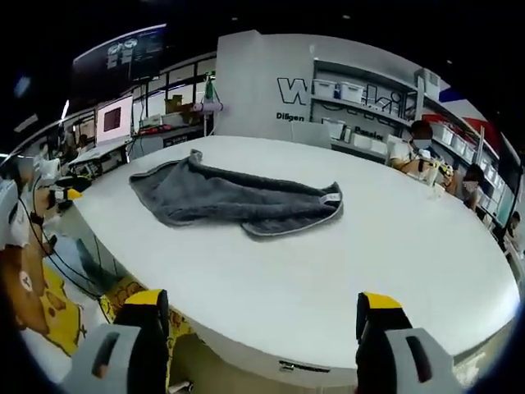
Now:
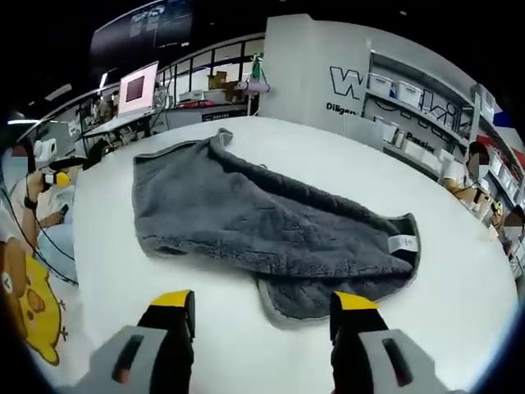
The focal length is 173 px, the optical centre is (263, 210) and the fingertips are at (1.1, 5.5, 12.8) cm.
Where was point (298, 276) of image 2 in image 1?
[262, 217]
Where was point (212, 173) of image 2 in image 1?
[198, 180]
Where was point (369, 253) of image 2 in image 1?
[304, 204]
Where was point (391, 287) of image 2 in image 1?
[320, 219]
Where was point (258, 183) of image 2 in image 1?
[231, 180]
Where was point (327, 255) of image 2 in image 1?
[277, 206]
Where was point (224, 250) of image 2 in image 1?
[221, 209]
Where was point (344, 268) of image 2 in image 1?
[288, 210]
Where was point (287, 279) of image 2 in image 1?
[257, 220]
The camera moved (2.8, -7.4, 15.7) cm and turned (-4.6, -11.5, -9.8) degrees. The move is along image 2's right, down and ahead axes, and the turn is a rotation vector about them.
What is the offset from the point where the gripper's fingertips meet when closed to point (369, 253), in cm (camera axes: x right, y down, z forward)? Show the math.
Same point in image 1: (304, 204)
Lens distortion: too large to triangulate
Depth by eye ≈ 18.4 cm
Right of the camera ≈ 13.4 cm
Down from the camera ≈ 5.4 cm
Offset = (right, down, depth) − fingertips = (13.4, 5.4, 18.4) − (1.1, 5.5, 12.8) = (12.3, -0.1, 5.6) cm
Between the fingers? no
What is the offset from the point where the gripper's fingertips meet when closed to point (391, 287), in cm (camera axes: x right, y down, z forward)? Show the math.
Same point in image 1: (320, 219)
Lens distortion: too large to triangulate
Depth by eye ≈ 15.0 cm
Right of the camera ≈ 15.4 cm
Down from the camera ≈ 9.4 cm
Offset = (right, down, depth) − fingertips = (15.4, 9.4, 15.0) − (1.1, 5.5, 12.8) = (14.3, 3.9, 2.2) cm
Between the fingers? no
